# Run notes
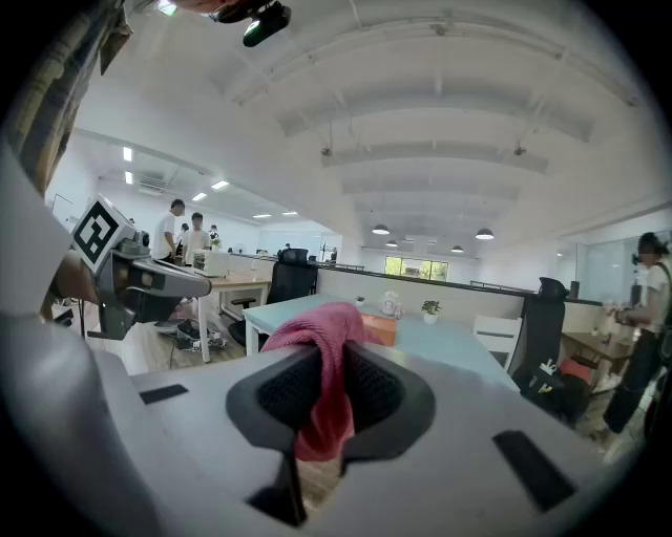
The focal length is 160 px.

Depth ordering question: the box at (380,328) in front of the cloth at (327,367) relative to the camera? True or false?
False.
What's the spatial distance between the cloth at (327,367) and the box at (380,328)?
0.58 m.
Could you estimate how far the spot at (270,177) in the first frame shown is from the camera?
2.90 m.
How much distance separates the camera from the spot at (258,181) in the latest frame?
2.74 m.
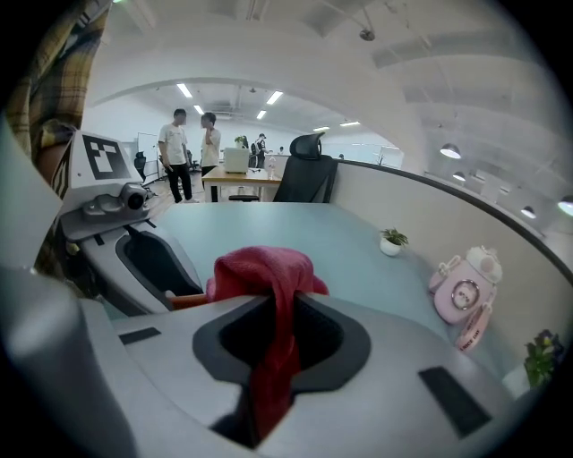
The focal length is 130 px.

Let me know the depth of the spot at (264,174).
1.44 m.
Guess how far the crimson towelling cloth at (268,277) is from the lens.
0.10 m.
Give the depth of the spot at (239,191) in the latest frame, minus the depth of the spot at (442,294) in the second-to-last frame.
2.32 m.
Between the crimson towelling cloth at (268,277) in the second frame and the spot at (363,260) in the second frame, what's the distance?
0.30 m.
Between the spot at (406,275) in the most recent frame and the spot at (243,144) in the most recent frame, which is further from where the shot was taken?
The spot at (243,144) in the most recent frame.
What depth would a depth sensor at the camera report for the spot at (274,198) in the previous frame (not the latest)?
3.28 m.
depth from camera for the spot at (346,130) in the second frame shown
4.36 m.
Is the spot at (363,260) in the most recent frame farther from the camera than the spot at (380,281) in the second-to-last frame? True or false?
False.
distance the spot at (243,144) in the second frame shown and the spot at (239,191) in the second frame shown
2.17 m.
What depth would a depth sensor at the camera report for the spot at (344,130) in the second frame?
4.44 m.
